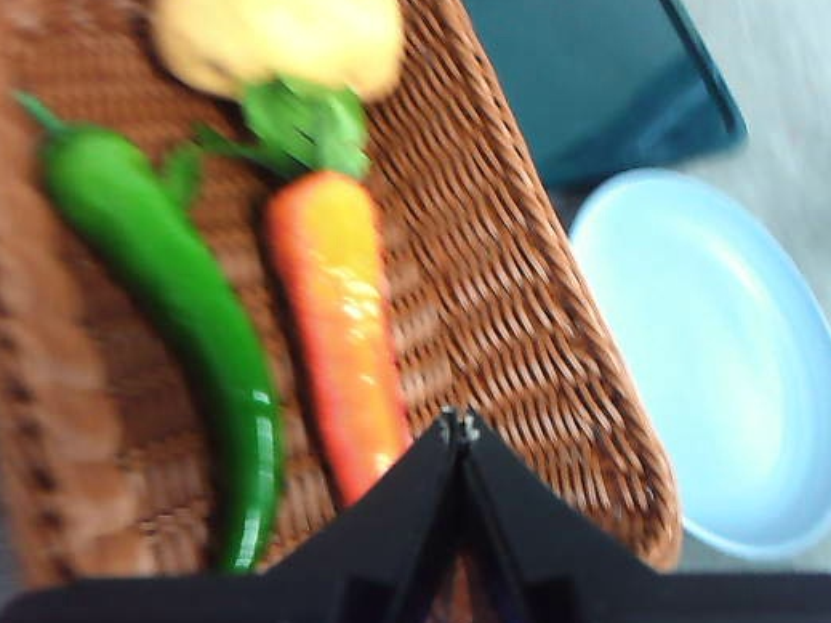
From which side of the photo should a sideways-moving cover start so that the green pepper at <176, 311> stays visible longer than the carrot at <337, 325>, right or left? -> Right
Looking through the camera, which side of the green pepper at <176, 311> does the carrot at <337, 325> sit on, left or right? -> Right
From which side should air be blown at the yellow potato at <279, 7> to move it toward the photo's middle, right or left? -> Left
Which half of the photo should I crop off to keep the yellow potato at <279, 7>, right or left? -> Right
